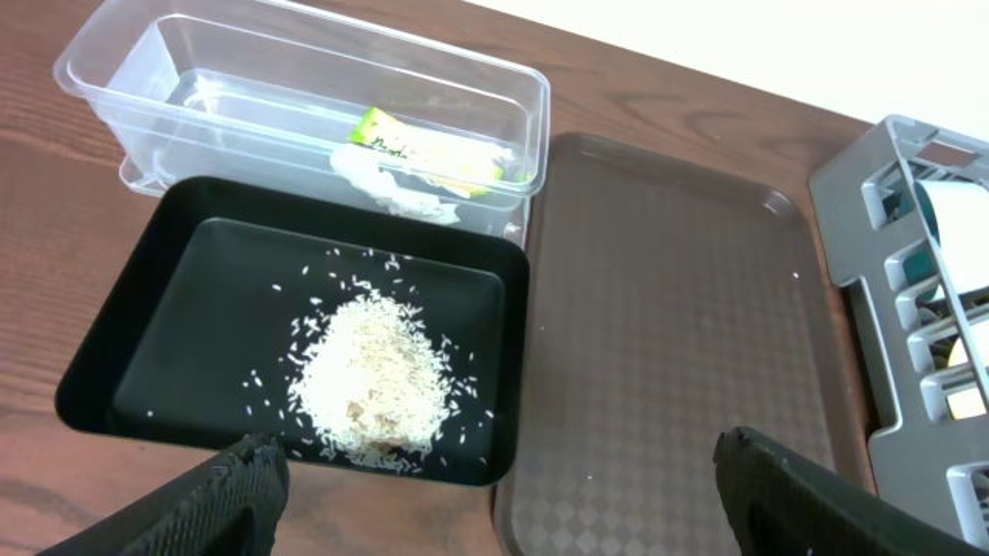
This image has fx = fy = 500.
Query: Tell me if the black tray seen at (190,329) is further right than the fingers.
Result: No.
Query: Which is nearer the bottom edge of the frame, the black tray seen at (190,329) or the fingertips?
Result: The fingertips.
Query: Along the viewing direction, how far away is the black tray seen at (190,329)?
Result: Around 35.0 centimetres.
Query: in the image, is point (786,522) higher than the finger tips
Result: No.
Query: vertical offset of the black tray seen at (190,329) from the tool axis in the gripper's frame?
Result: 11.4 centimetres down.
